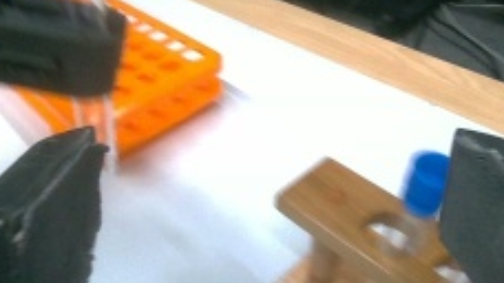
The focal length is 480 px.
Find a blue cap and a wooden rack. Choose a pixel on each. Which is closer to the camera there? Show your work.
Blue cap: at (427, 182), depth ≈ 15.2 cm
Wooden rack: at (332, 202), depth ≈ 19.9 cm
Comparison: 15.2 < 19.9
Answer: blue cap
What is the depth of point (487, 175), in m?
0.082
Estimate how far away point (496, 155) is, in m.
0.082
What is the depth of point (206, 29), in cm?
50.0
